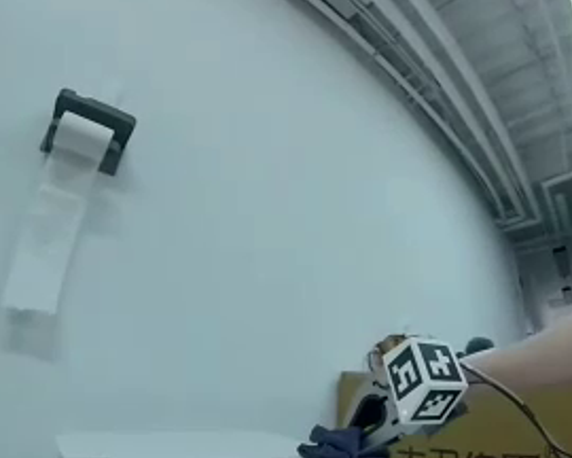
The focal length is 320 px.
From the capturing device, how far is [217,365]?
682mm

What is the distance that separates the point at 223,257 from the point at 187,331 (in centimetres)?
21.5

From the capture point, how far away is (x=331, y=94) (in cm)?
147.8

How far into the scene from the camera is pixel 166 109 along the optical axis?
2.793 ft

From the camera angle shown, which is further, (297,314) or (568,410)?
(297,314)

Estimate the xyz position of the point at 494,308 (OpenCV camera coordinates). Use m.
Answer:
(1.736, 0.582, 2.313)

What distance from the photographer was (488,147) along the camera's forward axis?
7.992 feet

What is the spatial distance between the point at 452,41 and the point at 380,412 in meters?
2.33

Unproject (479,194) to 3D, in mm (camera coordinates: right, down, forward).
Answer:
(1865, -410, 2902)

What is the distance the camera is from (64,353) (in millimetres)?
494

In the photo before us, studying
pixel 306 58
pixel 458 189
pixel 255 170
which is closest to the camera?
pixel 255 170

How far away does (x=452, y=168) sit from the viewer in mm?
2436

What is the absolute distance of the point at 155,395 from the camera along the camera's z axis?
1.864ft

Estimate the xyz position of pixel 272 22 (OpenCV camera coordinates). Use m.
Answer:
(-0.060, -0.930, 1.386)

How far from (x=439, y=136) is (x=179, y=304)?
2492 mm

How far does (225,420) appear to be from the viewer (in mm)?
639

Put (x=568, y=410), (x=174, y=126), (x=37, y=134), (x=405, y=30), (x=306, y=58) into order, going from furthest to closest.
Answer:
(x=405, y=30) > (x=306, y=58) > (x=174, y=126) > (x=37, y=134) > (x=568, y=410)

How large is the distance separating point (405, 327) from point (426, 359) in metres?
1.05

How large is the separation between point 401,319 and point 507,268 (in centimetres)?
254.9

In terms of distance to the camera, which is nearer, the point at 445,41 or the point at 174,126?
the point at 174,126

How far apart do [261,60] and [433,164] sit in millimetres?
1432

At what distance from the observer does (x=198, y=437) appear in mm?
434
